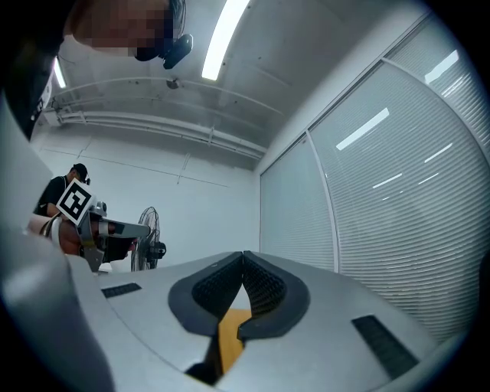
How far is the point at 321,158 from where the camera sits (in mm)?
963

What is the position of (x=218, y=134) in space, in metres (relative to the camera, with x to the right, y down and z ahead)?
(-0.405, -0.985, 1.752)

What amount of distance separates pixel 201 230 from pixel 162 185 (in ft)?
3.334

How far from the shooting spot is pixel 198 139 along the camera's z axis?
6.053ft

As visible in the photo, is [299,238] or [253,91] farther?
[253,91]

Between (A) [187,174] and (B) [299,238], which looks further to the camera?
(A) [187,174]

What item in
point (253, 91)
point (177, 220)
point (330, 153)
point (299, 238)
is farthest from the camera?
point (253, 91)

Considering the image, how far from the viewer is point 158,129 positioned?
1.563 metres

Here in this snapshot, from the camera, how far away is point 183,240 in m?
1.505

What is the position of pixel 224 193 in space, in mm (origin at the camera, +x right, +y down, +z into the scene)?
(-347, -18, 2047)

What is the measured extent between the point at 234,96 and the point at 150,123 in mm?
1674

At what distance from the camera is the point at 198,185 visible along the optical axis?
1.938 meters

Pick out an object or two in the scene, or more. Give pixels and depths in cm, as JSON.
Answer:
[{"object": "fan", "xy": [149, 239], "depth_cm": 76.7}]

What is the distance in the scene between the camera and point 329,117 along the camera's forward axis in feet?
2.898

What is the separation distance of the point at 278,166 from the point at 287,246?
3.641 feet

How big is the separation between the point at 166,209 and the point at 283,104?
2727mm

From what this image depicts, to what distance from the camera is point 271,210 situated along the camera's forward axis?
5.238ft

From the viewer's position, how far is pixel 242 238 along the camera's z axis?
1.798 m
